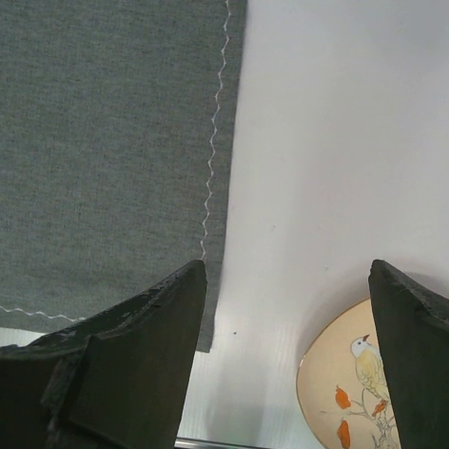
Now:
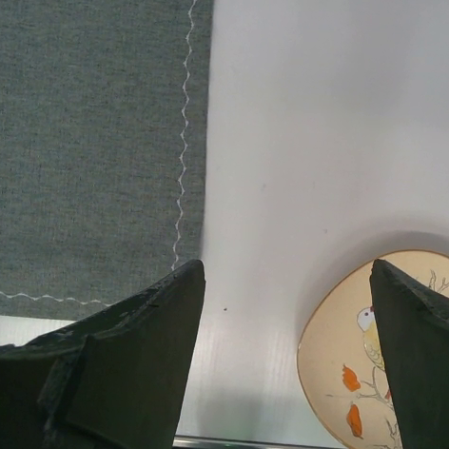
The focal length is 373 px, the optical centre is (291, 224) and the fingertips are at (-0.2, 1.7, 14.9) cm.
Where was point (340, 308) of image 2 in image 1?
[336, 338]
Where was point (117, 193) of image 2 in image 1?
[147, 232]
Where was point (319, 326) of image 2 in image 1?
[317, 353]
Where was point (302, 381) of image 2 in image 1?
[299, 400]
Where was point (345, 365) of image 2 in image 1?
[338, 386]
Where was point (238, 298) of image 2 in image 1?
[247, 323]
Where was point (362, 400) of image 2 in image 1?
[352, 416]
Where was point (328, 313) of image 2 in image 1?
[326, 342]
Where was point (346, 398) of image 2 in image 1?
[338, 414]
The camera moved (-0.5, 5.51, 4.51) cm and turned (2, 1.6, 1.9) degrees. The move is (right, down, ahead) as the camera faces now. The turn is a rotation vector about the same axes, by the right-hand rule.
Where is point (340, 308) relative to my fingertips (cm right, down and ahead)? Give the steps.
Match in image 1: (336, 338)
Lens distortion: small
With the camera's turn undone = (336, 338) rotated by (-2, -1.6, -1.9) degrees = (330, 351)
Disparity in y = 351 - 308 = 43 px
Pixels from centre = 351 - 224 = 127 px
Depth = (focal length * move down - pixels from centre * move ahead) / disparity = (373 * 5.51 - 127 * 4.51) / 43 = (2055.23 - 572.77) / 43 = 1482.46 / 43 = 34.5 cm
Right of the camera = (x - centre x) * depth / focal length = (340 - 291) * 34.5 / 373 = 4.5 cm
Down from the camera = (y - centre y) * depth / focal length = (308 - 224) * 34.5 / 373 = 7.8 cm
Offset = (right, down, depth) - fingertips = (4.5, 7.8, 34.5) - (-0.2, 1.7, 14.9) = (4.7, 6.1, 19.6) cm
Is that point where the fingertips would close? no
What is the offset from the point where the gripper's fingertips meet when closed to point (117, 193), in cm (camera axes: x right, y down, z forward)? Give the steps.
Match in image 1: (147, 232)
Lens distortion: small
With the camera's turn undone = (147, 232) rotated by (-2, -1.6, -1.9) degrees = (135, 250)
Disparity in y = 250 - 193 = 57 px
Pixels from centre = 250 - 224 = 26 px
Depth = (focal length * move down - pixels from centre * move ahead) / disparity = (373 * 5.51 - 26 * 4.51) / 57 = (2055.23 - 117.26) / 57 = 1937.97 / 57 = 34.0 cm
Right of the camera = (x - centre x) * depth / focal length = (117 - 291) * 34.0 / 373 = -15.9 cm
Down from the camera = (y - centre y) * depth / focal length = (193 - 224) * 34.0 / 373 = -2.8 cm
Offset = (right, down, depth) - fingertips = (-15.9, -2.8, 34.0) - (-0.2, 1.7, 14.9) = (-15.7, -4.5, 19.1) cm
Is that point where the fingertips would close? no
